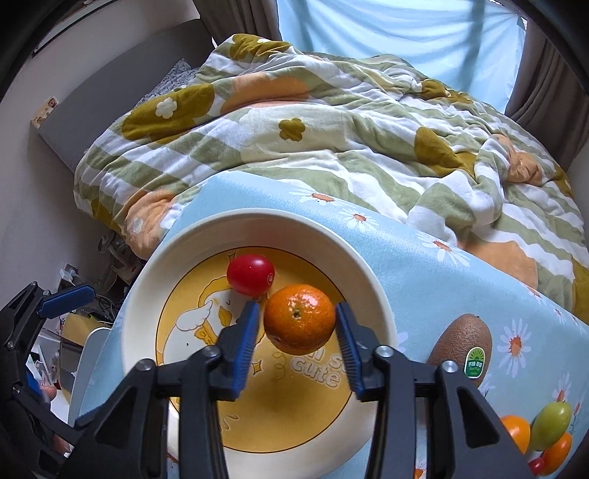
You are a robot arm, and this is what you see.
For someone standing behind the camera and facing the same way, is the red cherry tomato near x=250, y=275 to their right or left of the kiwi? Return JSON.
Answer: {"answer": "left"}
If the robot clears objects from left to right in the image, which does it pick first, the kiwi or the mandarin near x=299, y=318? Return JSON.
Answer: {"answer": "the mandarin"}
